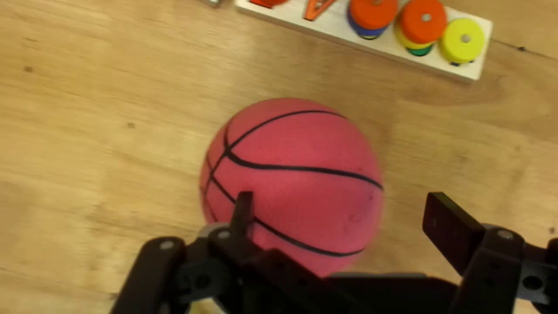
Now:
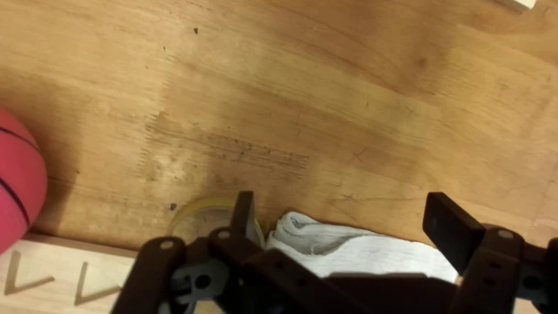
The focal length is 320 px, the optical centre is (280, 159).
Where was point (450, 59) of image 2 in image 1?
[395, 135]
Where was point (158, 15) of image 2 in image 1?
[99, 115]
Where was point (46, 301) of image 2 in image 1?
out of view
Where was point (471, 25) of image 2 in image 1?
[414, 99]
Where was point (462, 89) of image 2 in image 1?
[413, 164]
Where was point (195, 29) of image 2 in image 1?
[130, 124]
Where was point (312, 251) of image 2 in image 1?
out of view
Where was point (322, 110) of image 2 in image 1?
hidden
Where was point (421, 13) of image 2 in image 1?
[357, 92]
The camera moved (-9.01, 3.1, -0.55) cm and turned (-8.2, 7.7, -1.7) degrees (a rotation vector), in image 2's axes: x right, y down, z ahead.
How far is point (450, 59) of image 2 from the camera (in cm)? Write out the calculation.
Match in image 1: (395, 135)
Lens distortion: small
Corrected for the turn = (395, 135) rotated by (8.2, -7.7, 1.7) degrees = (351, 93)
Disparity in x = 351 - 450 = -99 px
Pixels from centre = 351 - 280 = 71 px
Depth = (focal length × move right - pixels from centre × move ahead) / disparity = (320 × (-9.01) - 71 × (-0.55)) / (-99) = (-2883.2 - (-39.05)) / (-99) = -2844.15 / (-99) = 28.7 cm
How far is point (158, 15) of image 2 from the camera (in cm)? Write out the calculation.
Match in image 1: (99, 115)
Lens distortion: small
Corrected for the turn = (99, 115) rotated by (8.2, -7.7, 1.7) degrees = (32, 54)
Disparity in x = 32 - 158 = -126 px
Pixels from centre = 32 - 280 = -248 px
Depth = (focal length × move right - pixels from centre × move ahead) / disparity = (320 × (-9.01) - (-248) × (-0.55)) / (-126) = (-2883.2 - 136.4) / (-126) = -3019.6 / (-126) = 24.0 cm
